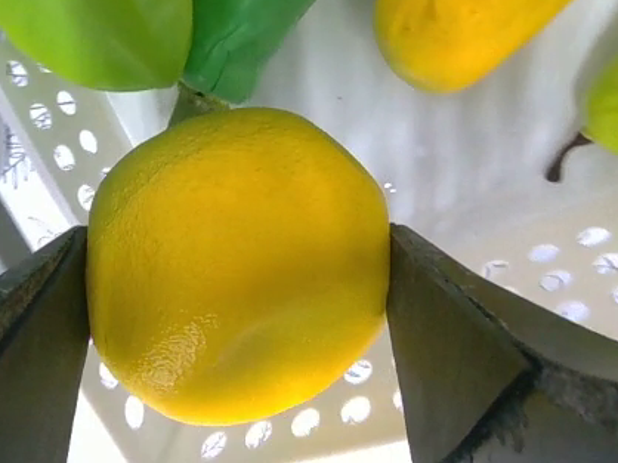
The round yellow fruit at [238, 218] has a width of 6.0 cm.
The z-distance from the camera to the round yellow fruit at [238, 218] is 12.0 cm.
